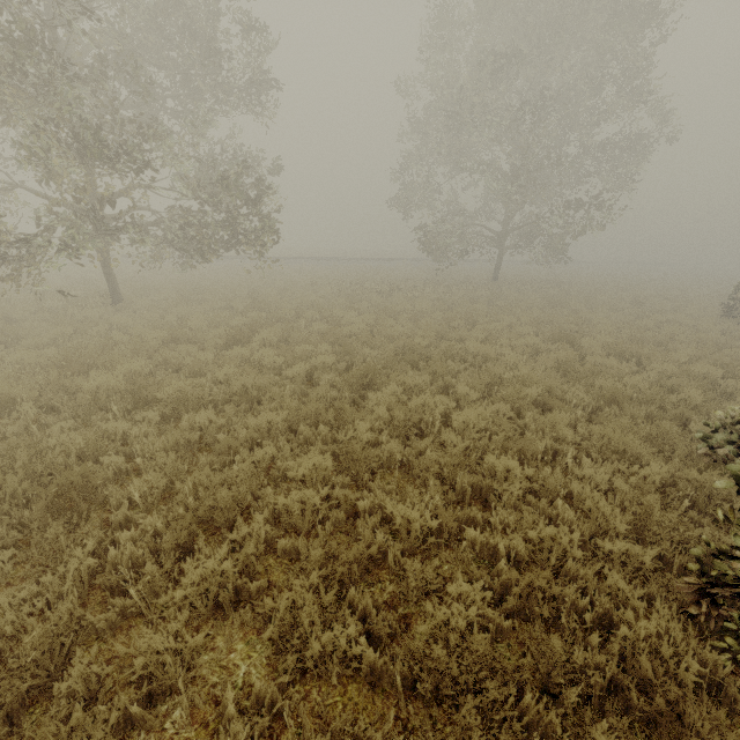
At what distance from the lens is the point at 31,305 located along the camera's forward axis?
497 inches

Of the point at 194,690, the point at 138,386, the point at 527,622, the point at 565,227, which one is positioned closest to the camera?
the point at 194,690

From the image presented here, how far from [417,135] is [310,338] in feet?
68.7

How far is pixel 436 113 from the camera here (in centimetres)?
2405

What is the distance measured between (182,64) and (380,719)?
66.3 feet

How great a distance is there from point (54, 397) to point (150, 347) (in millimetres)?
3396

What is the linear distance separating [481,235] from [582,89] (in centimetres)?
903

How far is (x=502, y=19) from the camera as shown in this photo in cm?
1861

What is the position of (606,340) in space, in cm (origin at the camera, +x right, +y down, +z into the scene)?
(756, -94, 1184)

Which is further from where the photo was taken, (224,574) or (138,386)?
(138,386)

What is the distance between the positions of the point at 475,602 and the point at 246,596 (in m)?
2.23

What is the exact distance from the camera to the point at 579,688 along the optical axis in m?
2.80

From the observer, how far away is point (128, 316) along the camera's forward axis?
43.2 ft

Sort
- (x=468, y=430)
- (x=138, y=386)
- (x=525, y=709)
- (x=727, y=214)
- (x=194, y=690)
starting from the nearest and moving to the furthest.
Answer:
1. (x=525, y=709)
2. (x=194, y=690)
3. (x=468, y=430)
4. (x=138, y=386)
5. (x=727, y=214)

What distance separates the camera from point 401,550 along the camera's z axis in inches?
162

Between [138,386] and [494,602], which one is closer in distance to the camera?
[494,602]

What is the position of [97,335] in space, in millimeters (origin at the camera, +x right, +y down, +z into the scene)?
(-7946, -995, 10797)

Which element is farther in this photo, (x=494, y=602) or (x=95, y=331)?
(x=95, y=331)

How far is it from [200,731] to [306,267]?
29.9 meters

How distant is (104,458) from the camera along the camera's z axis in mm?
5250

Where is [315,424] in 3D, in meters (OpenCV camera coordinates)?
(-0.98, 0.98, 6.62)

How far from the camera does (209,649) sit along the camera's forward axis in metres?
3.27

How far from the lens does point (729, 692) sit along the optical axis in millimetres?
2971
